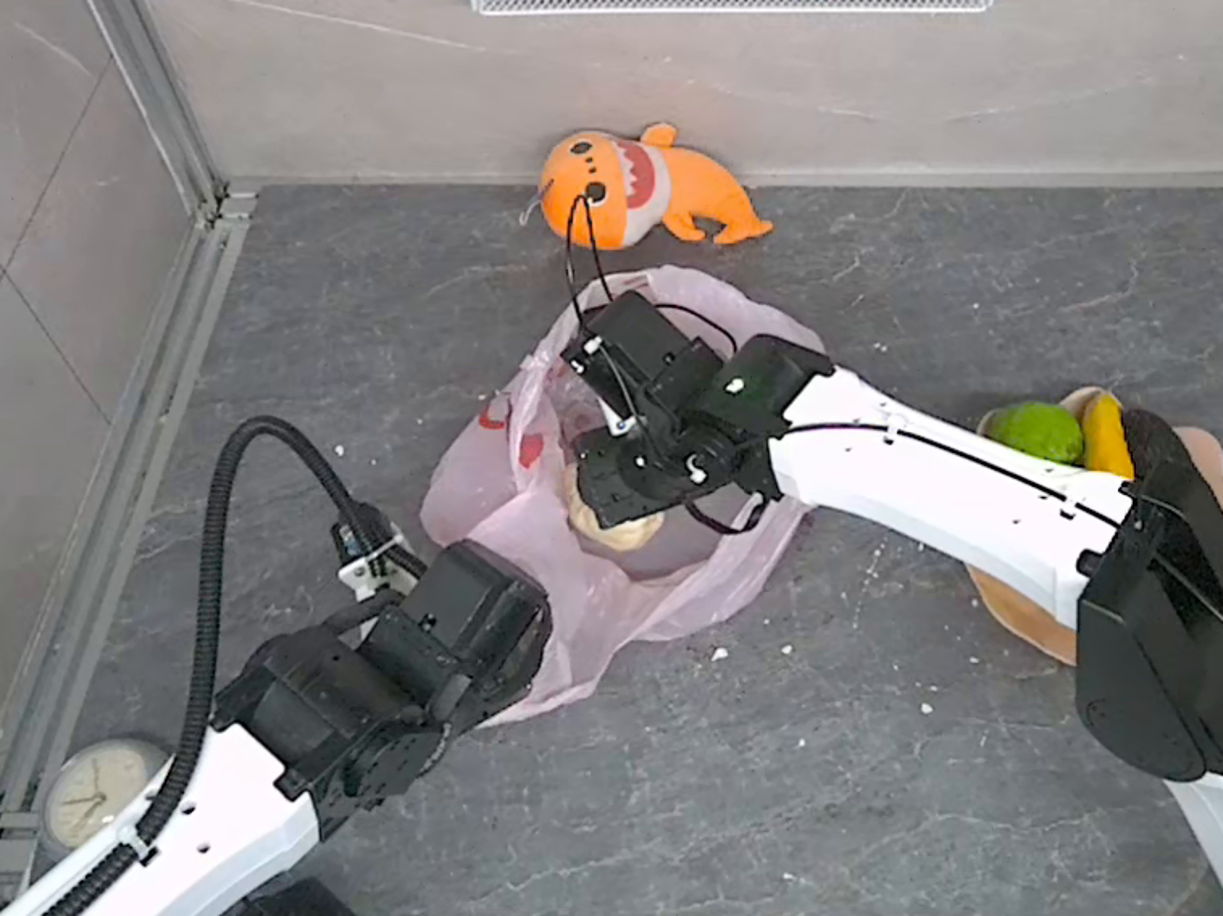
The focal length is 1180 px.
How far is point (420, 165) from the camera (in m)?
1.259
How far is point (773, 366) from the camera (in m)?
0.655
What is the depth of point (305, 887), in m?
0.686
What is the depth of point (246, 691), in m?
0.535
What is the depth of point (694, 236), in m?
1.170
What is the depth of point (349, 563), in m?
0.709
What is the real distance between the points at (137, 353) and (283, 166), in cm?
24.1
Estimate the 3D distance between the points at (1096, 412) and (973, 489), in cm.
43.1
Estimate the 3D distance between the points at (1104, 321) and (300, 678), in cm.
82.3
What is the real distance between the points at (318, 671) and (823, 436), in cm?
26.8
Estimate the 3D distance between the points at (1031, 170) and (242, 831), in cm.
102.2
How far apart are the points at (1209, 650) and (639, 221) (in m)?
0.700
